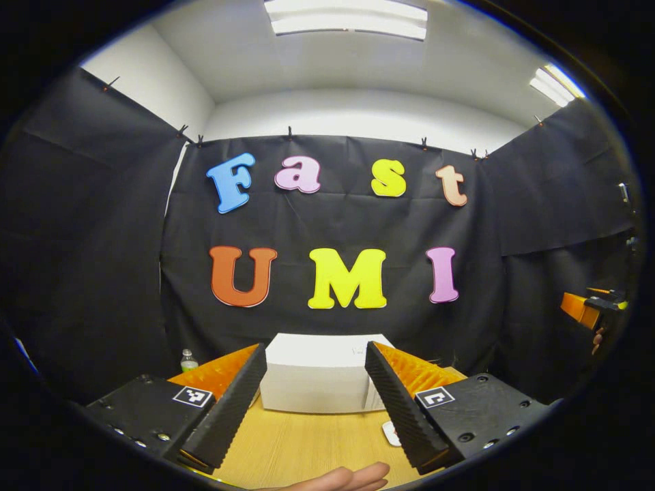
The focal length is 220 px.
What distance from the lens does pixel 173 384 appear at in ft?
0.21

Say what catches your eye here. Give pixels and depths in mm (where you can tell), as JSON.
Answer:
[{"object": "desk", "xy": [297, 447]}, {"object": "white microwave oven", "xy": [318, 373], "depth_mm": 477}]

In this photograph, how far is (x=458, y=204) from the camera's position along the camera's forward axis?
1033 mm

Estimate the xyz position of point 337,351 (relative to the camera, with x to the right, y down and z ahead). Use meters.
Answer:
(0.033, 0.372, 0.600)

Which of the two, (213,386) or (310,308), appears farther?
(310,308)

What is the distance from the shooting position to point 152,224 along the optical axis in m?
0.79

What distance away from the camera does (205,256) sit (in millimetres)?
900

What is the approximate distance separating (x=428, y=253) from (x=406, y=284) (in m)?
0.20

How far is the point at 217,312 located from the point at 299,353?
49.6cm

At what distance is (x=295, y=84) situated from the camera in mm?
1645

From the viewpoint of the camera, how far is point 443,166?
3.556 ft

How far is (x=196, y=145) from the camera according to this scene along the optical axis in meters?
1.02

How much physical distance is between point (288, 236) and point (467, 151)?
1.35m

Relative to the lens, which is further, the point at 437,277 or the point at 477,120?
the point at 477,120

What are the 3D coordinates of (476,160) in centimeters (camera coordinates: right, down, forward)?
(101.9, -65.8, 112.0)

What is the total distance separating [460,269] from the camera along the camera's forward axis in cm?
96.8

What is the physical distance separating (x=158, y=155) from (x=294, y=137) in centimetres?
76.0

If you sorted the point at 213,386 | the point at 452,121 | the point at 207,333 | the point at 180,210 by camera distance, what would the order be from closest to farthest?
the point at 213,386, the point at 207,333, the point at 180,210, the point at 452,121
